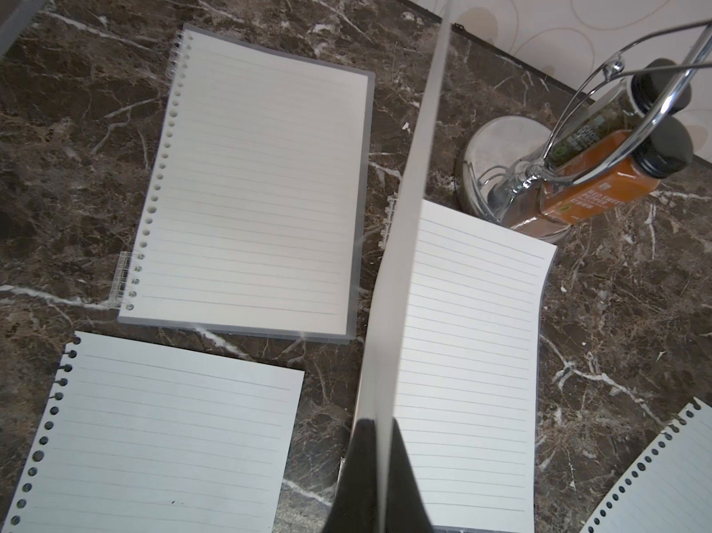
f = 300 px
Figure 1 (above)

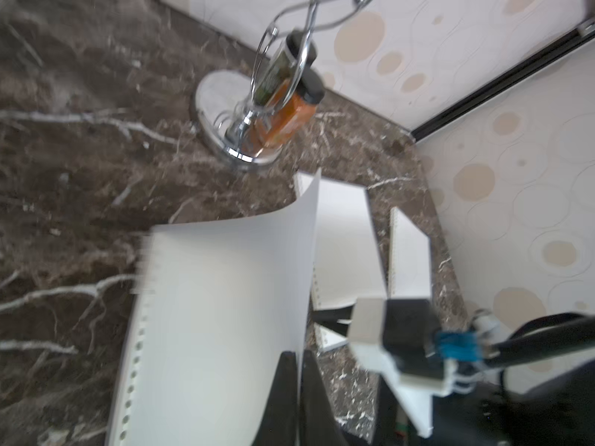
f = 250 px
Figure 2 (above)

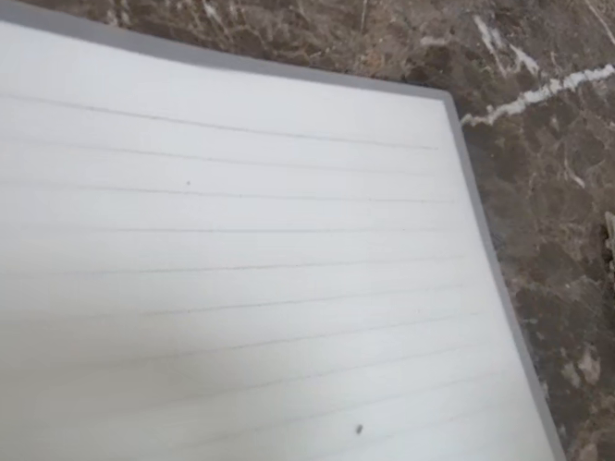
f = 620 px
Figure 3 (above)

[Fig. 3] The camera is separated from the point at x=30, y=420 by 4.3 in.
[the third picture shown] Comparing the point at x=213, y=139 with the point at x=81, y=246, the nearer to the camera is the point at x=81, y=246.
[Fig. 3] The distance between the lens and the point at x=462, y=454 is 7.2 in.
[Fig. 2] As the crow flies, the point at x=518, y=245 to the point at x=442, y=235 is 6.9 in.
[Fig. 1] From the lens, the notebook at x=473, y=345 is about 11.2 in away.
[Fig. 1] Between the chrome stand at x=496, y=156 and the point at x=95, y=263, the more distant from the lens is the chrome stand at x=496, y=156.
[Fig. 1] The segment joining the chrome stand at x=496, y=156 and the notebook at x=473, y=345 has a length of 7.2 in.
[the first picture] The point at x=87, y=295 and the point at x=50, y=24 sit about 9.3 in from each other.
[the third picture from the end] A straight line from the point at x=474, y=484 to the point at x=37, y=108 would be 19.2 in long.
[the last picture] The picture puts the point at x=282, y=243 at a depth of 6.5 in.
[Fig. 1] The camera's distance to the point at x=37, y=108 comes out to 10.6 in.
